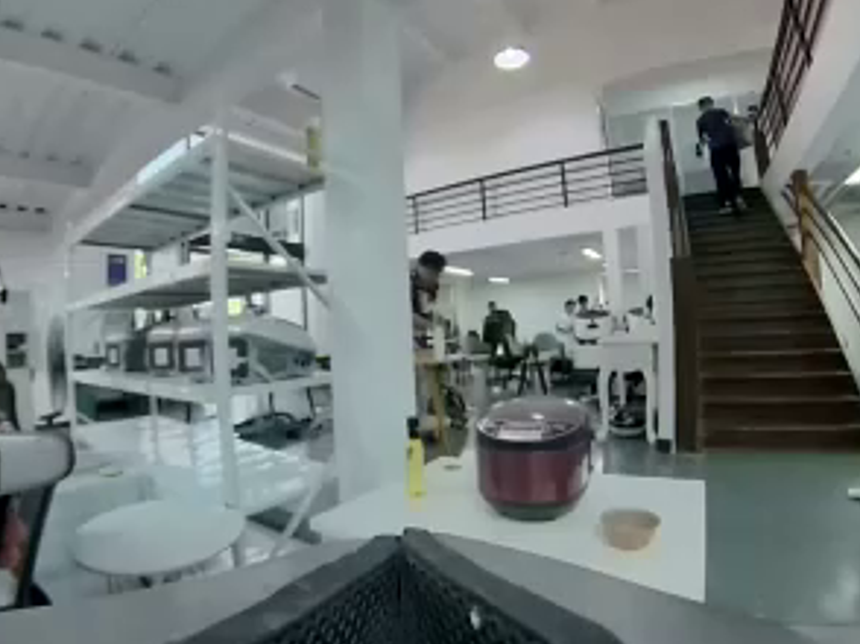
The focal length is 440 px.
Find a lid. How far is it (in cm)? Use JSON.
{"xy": [519, 420], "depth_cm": 92.4}
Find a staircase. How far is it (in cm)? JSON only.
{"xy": [773, 370], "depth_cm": 277.4}
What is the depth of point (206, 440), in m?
2.230
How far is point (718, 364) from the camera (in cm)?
310.3
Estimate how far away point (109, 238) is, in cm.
236.5
